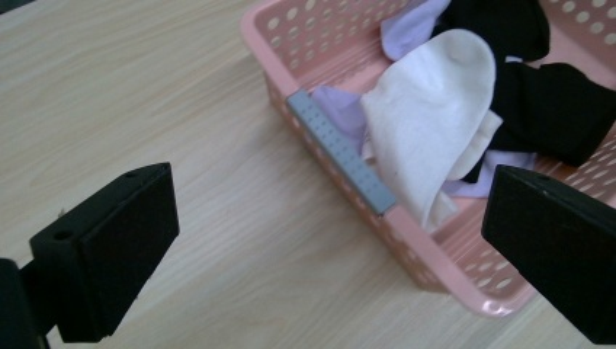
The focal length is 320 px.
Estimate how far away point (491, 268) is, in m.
0.178
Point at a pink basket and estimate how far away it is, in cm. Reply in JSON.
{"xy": [313, 39], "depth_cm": 24.5}
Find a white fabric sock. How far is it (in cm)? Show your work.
Pixel: (433, 122)
Opposite edges: (391, 65), (476, 159)
Span in pixels = sqrt((476 - 391)**2 + (159 - 65)**2) = 127 px
Real span ~ 9.5 cm
Depth = focal length * real span / span in pixels = 320 * 9.5 / 127 = 23.9 cm
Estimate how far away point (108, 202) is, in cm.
6.8
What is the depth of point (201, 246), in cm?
22.3
